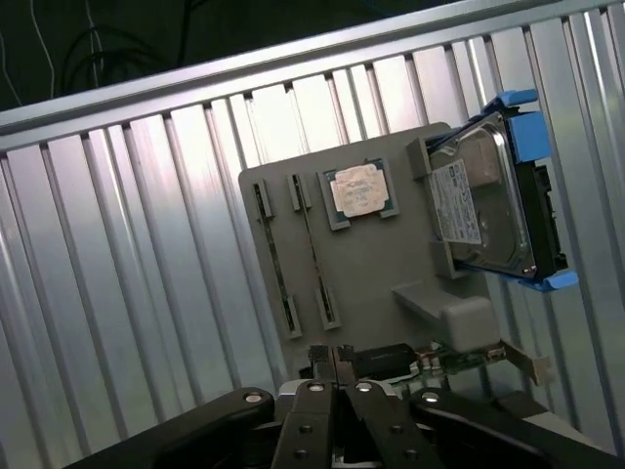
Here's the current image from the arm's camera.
Please compare the point at (98,142) and the point at (475,181) and say which is nearer to the camera.

The point at (475,181), I think.

Please compare the point at (281,325) and the point at (187,47) and say which is nearer to the camera.

The point at (281,325), I think.

The point at (479,53) is how far from the camera?

370 millimetres.

Looking at this photo, what's the depth of the point at (400,303)?

About 363 millimetres.

